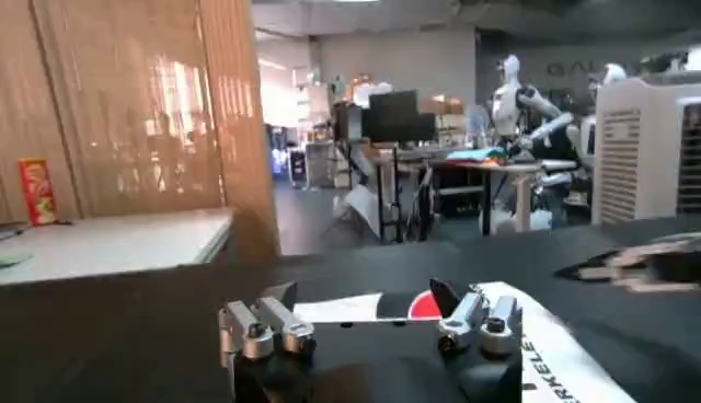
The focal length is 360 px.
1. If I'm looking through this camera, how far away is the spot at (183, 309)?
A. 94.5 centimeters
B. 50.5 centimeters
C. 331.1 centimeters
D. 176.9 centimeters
B.
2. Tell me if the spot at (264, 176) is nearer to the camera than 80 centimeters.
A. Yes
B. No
B.
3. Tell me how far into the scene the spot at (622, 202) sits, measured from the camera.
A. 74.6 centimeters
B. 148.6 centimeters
B.
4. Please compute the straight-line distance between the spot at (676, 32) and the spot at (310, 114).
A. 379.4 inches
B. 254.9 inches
B.
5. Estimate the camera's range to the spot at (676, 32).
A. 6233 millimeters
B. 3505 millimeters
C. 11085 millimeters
A.
